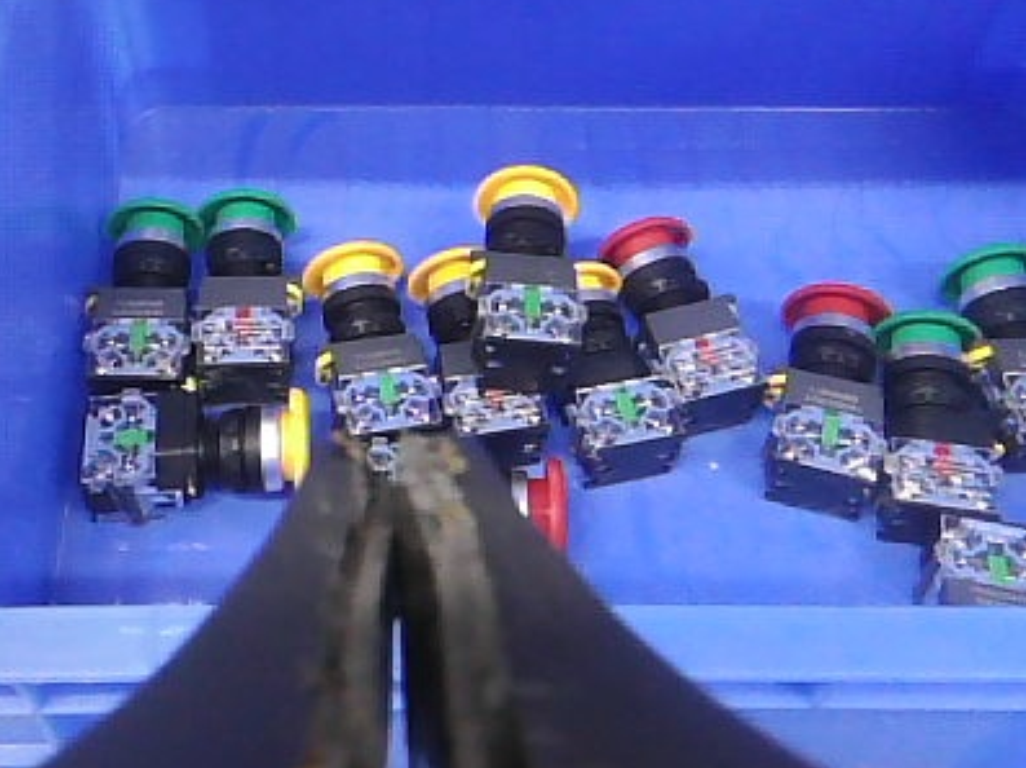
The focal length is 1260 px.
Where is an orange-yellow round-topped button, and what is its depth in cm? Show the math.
Pixel: (518, 179)
Edge pixels: (476, 193), (577, 193)
Size in the image = 577 − 476 = 101 px
Physical size ≈ 3.7 cm
Distance from the camera = focal length × physical size ÷ size in the image = 1260 × 3.7 ÷ 101 = 46.2 cm
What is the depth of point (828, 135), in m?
0.552
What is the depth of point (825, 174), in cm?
53.8
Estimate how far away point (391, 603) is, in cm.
11.2
